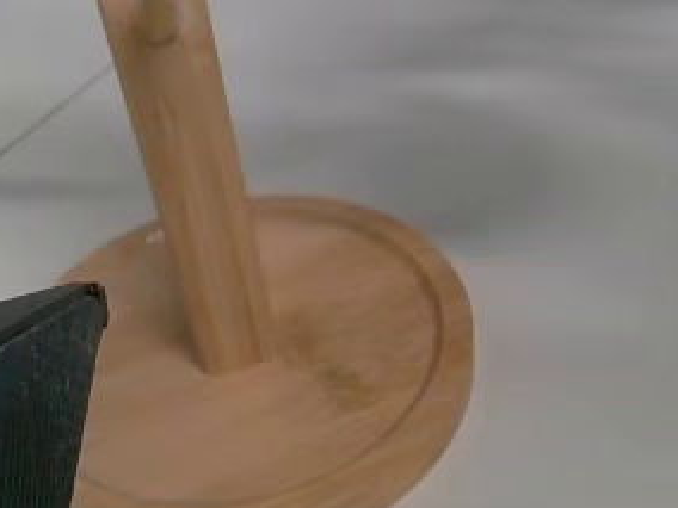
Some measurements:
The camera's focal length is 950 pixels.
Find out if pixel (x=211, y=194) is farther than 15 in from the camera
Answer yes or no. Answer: No
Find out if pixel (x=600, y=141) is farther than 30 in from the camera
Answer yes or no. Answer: No
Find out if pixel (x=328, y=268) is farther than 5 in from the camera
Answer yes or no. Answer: Yes
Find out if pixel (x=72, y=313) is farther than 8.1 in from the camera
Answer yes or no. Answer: No
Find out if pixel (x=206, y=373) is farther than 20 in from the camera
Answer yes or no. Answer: No
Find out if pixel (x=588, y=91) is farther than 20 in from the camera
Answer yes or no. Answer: No
